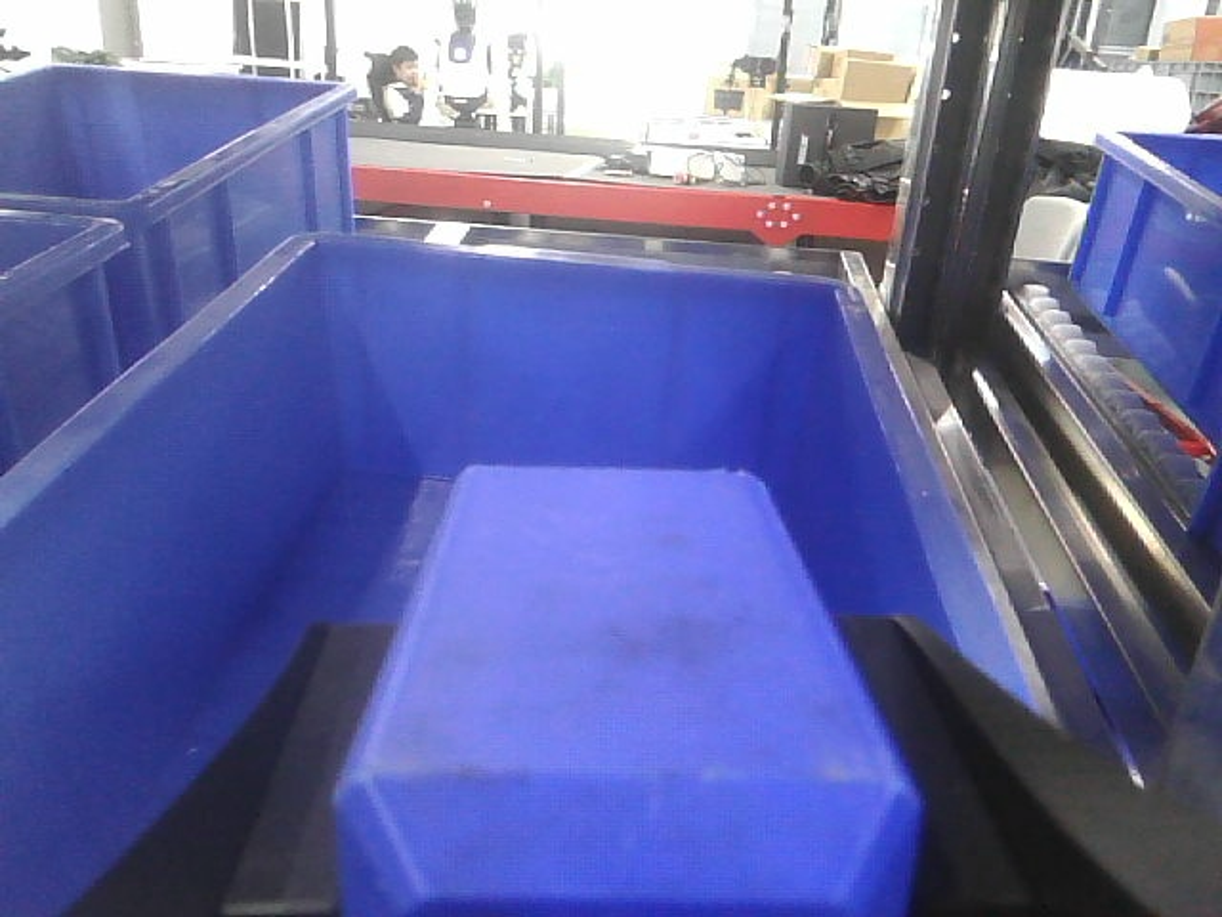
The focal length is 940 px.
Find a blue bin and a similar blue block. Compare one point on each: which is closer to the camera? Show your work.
Blue bin: pixel (214, 167), depth ≈ 70.8 cm
Similar blue block: pixel (621, 721), depth ≈ 7.2 cm
Comparison: 7.2 < 70.8
Closer: similar blue block
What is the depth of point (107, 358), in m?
0.594
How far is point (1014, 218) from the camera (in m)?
0.841
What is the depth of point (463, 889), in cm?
6.1
